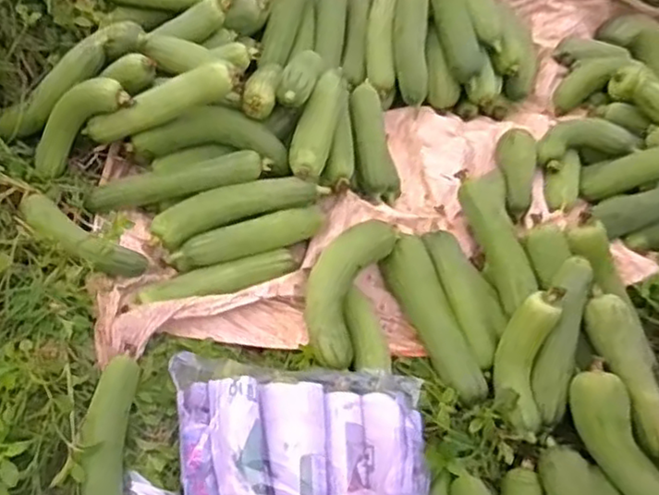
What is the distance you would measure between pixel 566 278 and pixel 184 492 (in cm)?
59.5

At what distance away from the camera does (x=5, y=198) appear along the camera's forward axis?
3.172ft

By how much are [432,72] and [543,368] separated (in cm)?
56.9

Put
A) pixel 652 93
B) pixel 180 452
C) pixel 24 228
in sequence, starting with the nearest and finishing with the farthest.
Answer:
1. pixel 180 452
2. pixel 24 228
3. pixel 652 93

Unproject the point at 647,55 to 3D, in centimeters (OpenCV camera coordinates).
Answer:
(57.0, -34.4, 144.5)

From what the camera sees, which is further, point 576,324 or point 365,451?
point 576,324

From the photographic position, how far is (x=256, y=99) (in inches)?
40.67

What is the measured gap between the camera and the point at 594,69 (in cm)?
132.1

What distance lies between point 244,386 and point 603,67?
88.9 cm

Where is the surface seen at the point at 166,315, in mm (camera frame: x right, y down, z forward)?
(-231, 96, 908)

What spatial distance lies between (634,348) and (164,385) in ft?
2.048

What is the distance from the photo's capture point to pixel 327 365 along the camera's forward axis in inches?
35.90

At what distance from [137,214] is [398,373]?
46.3 centimetres

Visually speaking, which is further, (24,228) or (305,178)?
(305,178)

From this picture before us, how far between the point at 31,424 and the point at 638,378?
31.04 inches

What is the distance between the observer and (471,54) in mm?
1246

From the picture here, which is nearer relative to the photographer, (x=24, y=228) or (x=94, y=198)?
(x=24, y=228)

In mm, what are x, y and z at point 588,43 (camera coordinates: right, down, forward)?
(431, -342, 1333)

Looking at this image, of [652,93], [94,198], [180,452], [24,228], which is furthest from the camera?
[652,93]

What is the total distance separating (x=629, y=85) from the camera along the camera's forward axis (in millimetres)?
1276

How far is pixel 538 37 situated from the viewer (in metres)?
1.440

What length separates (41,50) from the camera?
1.089 metres

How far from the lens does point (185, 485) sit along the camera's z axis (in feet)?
2.502
